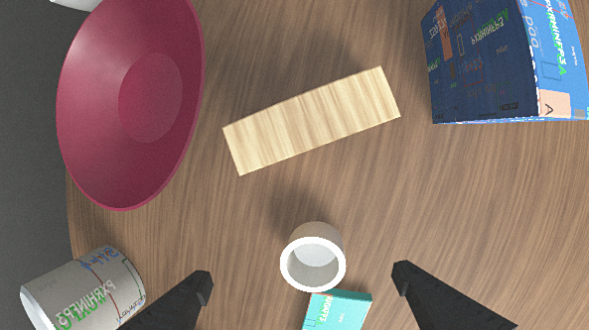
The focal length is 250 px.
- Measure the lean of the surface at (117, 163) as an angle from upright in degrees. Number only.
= 45
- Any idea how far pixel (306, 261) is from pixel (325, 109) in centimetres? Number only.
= 10.0
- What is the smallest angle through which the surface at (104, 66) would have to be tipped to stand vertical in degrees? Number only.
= 46
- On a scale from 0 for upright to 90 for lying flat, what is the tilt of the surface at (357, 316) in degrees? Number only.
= 90
